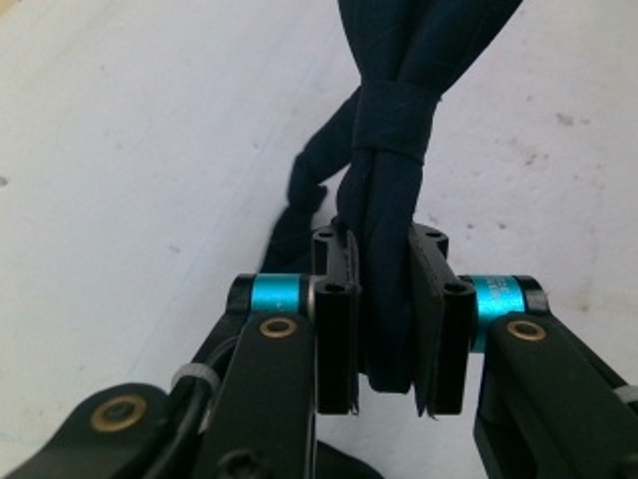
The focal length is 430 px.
Prompt: How much jaw opening does the knot require? Reply in plain English.
Response: The real-world width of the knot is close to 1.5 centimetres.

Prompt: Find the depth of the knot. Reply in plain English.
Response: The knot appears at a camera distance of 8.2 centimetres.

